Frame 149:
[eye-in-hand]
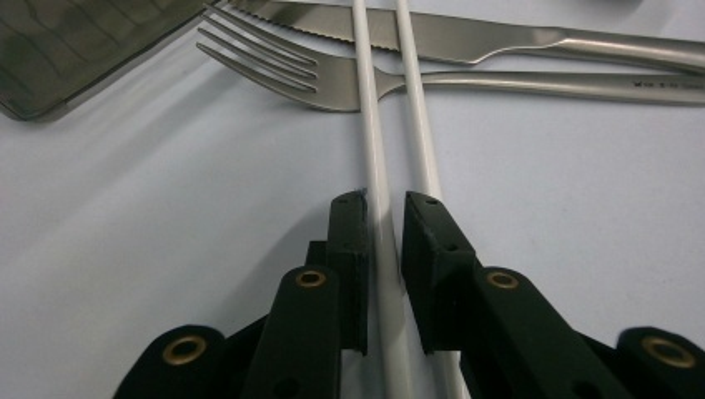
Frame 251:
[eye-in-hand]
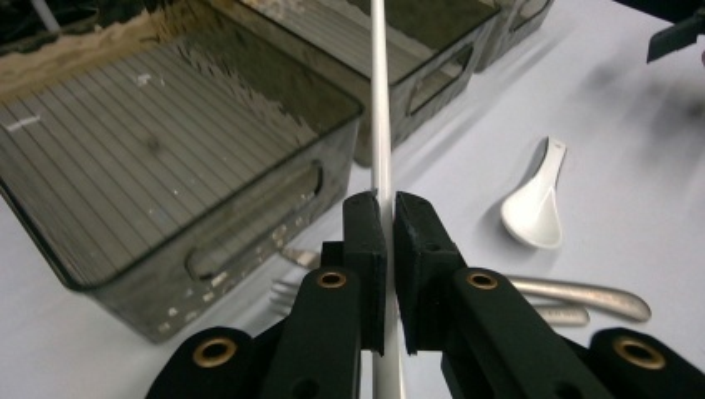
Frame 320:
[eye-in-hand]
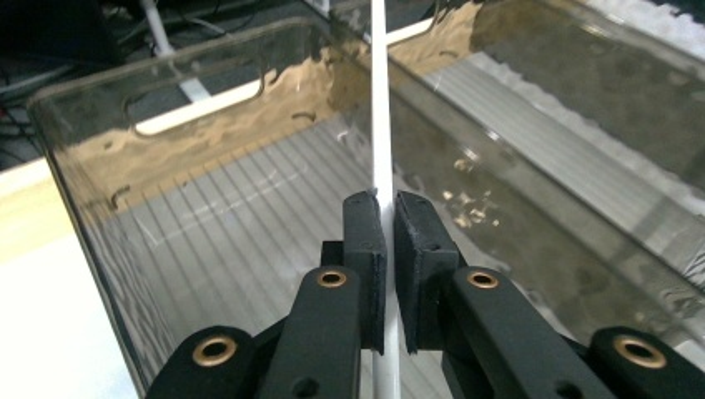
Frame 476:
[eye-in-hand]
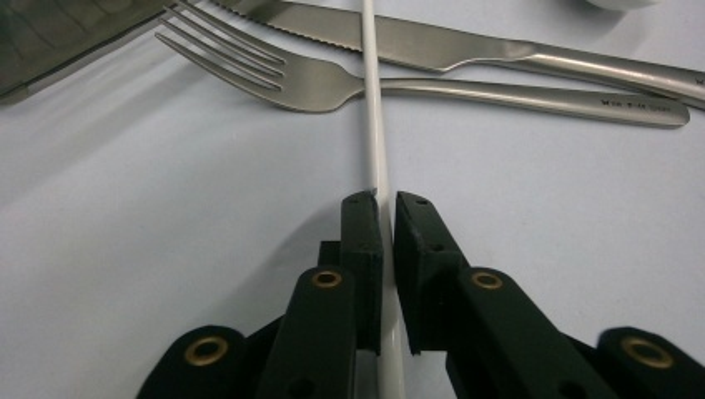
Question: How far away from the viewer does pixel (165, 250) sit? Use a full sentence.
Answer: The distance between the lens and pixel (165, 250) is 10.6 centimetres.

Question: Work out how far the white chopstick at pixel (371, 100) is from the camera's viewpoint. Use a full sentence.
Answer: The distance between the lens and the white chopstick at pixel (371, 100) is 12.8 centimetres.

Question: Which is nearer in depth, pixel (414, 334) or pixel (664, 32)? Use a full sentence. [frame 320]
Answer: Comparing pixel (414, 334) and pixel (664, 32), the smaller distance from the camera belongs to pixel (414, 334).

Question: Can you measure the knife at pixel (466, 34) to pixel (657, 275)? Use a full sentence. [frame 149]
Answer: Going straight from the knife at pixel (466, 34) to pixel (657, 275) covers 10.6 centimetres.

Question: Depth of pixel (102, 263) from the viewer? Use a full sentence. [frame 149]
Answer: Looking through the camera, pixel (102, 263) is about 10.5 centimetres away.

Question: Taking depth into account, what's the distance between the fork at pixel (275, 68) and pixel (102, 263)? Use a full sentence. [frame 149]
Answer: Pixel (102, 263) lies at a distance from the fork at pixel (275, 68) of about 8.3 centimetres.

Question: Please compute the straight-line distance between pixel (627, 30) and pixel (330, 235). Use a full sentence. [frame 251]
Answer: The real-world distance between pixel (627, 30) and pixel (330, 235) is approximately 46.3 centimetres.

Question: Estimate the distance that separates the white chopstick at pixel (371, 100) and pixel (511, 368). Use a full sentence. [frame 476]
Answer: The distance of the white chopstick at pixel (371, 100) from pixel (511, 368) is about 9.9 centimetres.

